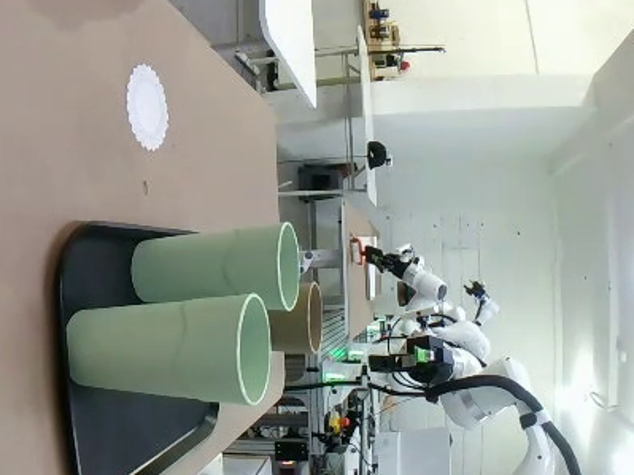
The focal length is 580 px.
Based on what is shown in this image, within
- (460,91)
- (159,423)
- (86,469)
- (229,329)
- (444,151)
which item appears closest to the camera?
(229,329)

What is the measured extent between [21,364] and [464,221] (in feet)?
16.331

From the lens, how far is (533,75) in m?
3.998

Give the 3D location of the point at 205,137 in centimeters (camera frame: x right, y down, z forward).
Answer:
(-15.5, -14.2, 79.1)

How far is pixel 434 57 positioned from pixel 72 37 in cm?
414.0

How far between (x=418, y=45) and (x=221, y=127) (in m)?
3.829

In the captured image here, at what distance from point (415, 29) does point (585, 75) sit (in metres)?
1.362

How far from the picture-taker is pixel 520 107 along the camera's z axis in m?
4.007

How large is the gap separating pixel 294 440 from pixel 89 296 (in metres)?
2.165

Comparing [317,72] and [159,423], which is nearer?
[159,423]

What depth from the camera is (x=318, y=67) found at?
4.179m

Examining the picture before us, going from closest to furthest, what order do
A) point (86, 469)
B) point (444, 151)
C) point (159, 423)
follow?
point (86, 469) → point (159, 423) → point (444, 151)

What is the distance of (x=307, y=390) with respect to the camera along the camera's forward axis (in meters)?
2.425

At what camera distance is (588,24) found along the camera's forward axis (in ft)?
12.886

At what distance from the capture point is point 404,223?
5207 mm

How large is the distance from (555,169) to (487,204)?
0.716 m

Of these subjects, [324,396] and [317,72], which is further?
[317,72]

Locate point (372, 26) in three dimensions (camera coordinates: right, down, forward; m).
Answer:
(0.435, -1.678, 4.352)

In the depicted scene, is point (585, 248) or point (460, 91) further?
point (585, 248)

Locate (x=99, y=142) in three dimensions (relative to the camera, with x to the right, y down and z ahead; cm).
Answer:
(-20.5, -9.3, 51.5)

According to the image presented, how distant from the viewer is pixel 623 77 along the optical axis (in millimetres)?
3693

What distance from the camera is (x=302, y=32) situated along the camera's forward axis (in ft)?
5.219

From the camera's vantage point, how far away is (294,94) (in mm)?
4180
